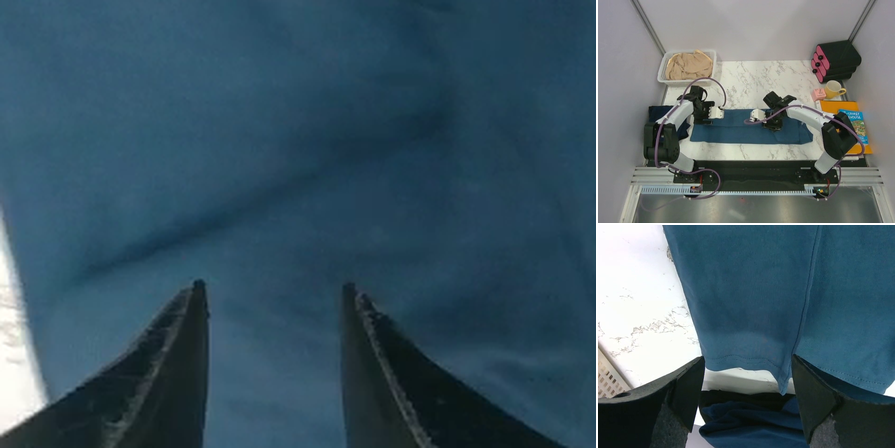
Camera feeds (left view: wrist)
Please tell me the depth of pixel <520, 174> as seen from the camera.
A. 19 centimetres
B. 26 centimetres
Answer: A.
Please tell me the depth of the teal shirt at <457, 3> as seen from the camera.
A. 10 centimetres
B. 6 centimetres
C. 4 centimetres
D. 17 centimetres
Answer: D.
Please tell me the depth of pixel <569, 106> as seen from the camera.
A. 61 centimetres
B. 17 centimetres
C. 33 centimetres
Answer: B.
